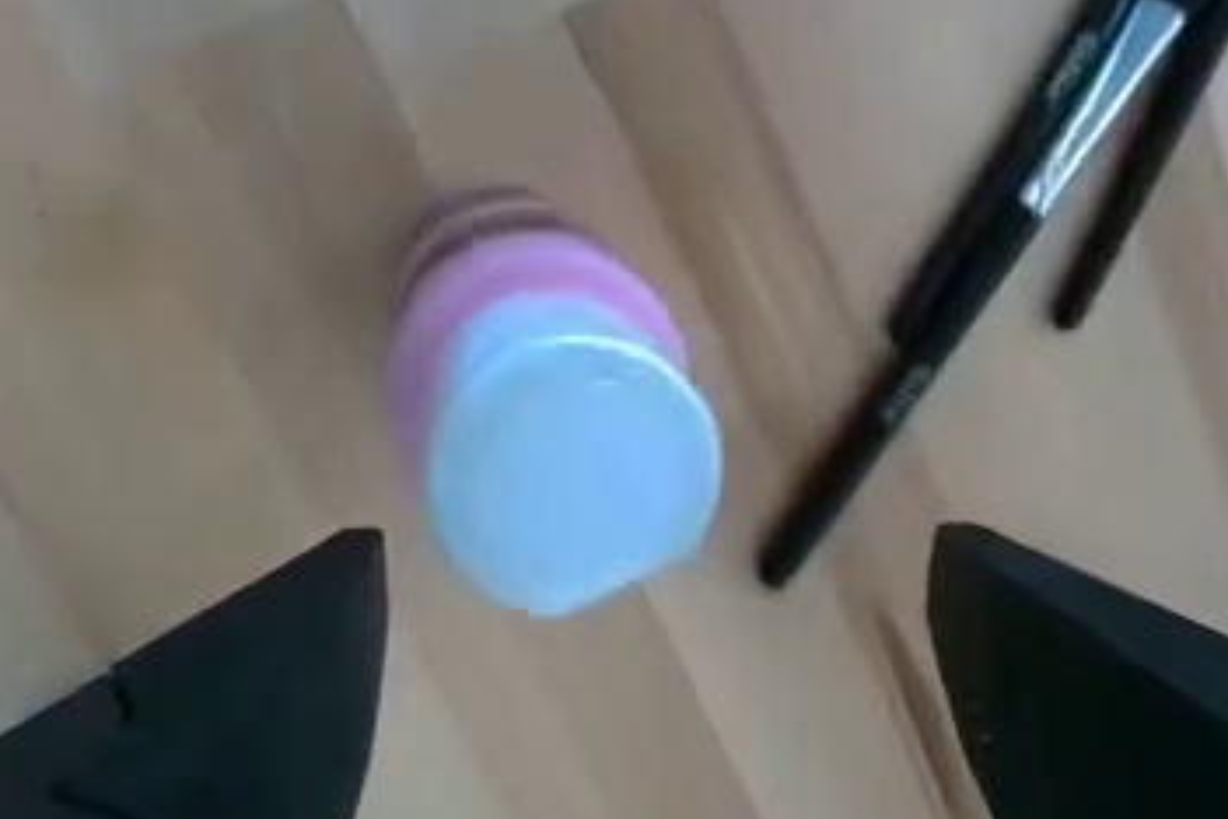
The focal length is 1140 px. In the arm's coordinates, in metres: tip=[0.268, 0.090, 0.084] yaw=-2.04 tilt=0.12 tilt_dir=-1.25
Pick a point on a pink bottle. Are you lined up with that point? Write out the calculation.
Pink bottle: at (554, 442)
Where the gripper would land: (593, 349)
Error right in the picture ≈ -0.014 m
Error up in the picture ≈ 0.016 m (as if seen from straight overhead; perspective puts the point's pixel below the landing spot)
Picture right, in the arm's axes = (cos(yaw), sin(yaw)) = (cos(-2.04), sin(-2.04)) = (-0.452, -0.892)
Picture up, in the arm's axes = (-sin(yaw), cos(yaw)) = (0.892, -0.452)
Move = error right × picture right + error up × picture up = -0.014 × (-0.452, -0.892) + 0.016 × (0.892, -0.452) = (0.021, 0.005) m
Goal = tip + move = (0.268, 0.090) + (0.021, 0.005) = (0.289, 0.095) m
Distance to move = √(0.021² + 0.005²) = 0.022 m
Lined up (within 0.02 m)? 0.022 ≥ 0.02, so no
